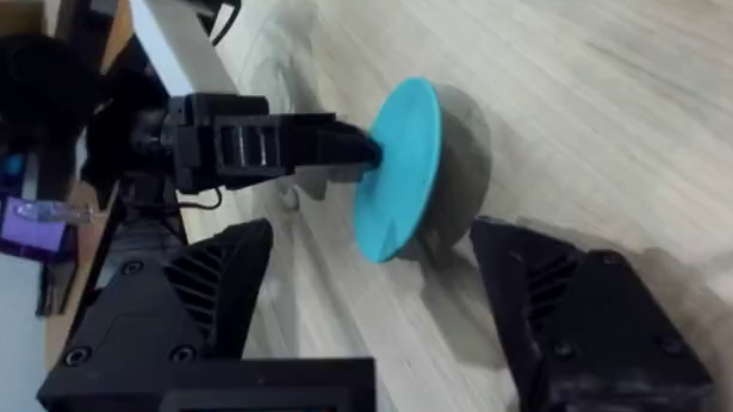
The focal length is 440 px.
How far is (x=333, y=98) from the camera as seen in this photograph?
0.361 meters

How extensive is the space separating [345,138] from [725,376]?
218 millimetres

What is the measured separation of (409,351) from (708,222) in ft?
0.567

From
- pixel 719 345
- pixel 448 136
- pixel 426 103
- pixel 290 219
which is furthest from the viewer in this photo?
pixel 290 219

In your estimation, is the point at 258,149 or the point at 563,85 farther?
the point at 258,149

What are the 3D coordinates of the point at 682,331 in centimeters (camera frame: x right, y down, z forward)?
(12.3, 4.9, 17.0)

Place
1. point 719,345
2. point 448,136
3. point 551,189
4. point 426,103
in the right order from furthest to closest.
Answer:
point 448,136 > point 426,103 > point 551,189 > point 719,345

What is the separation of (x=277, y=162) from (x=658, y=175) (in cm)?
20.0

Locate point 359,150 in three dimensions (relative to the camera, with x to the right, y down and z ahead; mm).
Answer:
(-5, -37, 286)

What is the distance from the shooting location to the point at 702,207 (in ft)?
0.552

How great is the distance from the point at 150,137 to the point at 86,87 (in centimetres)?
5.7

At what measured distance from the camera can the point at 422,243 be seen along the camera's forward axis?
27.5cm

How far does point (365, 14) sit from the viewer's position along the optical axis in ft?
1.112

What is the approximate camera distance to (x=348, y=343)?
31.9 cm

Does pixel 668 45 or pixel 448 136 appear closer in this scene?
pixel 668 45

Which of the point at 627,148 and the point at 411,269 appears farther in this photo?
the point at 411,269

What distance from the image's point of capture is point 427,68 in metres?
0.284

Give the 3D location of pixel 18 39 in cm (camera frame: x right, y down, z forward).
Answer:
(-23.2, -11.1, 28.9)

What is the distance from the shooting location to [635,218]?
0.609 ft

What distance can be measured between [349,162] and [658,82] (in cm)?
17.2

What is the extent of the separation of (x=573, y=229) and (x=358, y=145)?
0.461ft

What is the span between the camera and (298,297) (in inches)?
14.71

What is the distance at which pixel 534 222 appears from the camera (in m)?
0.220
